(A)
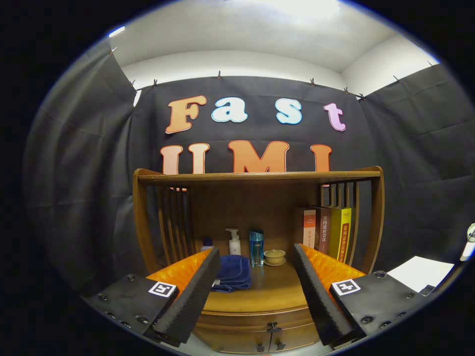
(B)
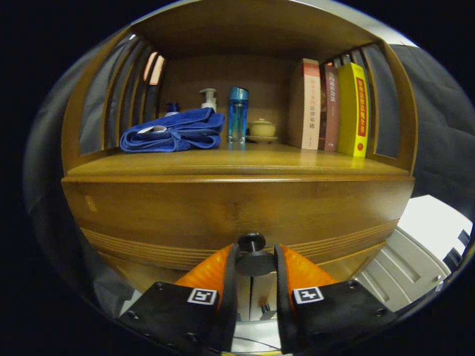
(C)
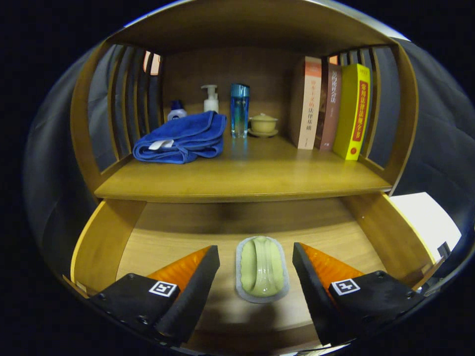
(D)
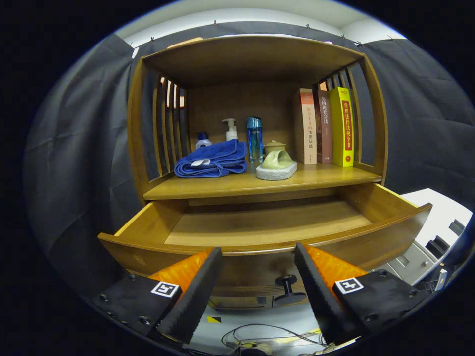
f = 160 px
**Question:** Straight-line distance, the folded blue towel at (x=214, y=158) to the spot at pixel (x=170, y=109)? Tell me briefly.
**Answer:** ~0.257 meters

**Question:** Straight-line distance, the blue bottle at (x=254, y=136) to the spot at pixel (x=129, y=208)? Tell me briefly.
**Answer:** That's roughly 0.865 meters.

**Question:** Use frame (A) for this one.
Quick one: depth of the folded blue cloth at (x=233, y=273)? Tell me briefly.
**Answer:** It's about 0.415 meters away.

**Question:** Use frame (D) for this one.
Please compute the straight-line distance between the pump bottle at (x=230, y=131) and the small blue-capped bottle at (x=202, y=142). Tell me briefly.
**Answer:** It comes to 0.116 meters.

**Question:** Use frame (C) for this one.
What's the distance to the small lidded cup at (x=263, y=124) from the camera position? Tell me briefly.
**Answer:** Estimated at 0.421 meters.

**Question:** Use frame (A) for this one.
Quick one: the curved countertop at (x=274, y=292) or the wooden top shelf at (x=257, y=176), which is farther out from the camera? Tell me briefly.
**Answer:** The curved countertop sits farther back.

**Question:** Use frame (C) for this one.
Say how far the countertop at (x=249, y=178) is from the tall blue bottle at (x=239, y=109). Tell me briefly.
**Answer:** It's about 0.293 meters.

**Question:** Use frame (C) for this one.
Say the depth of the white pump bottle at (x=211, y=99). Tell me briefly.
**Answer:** Depth: 0.427 meters.

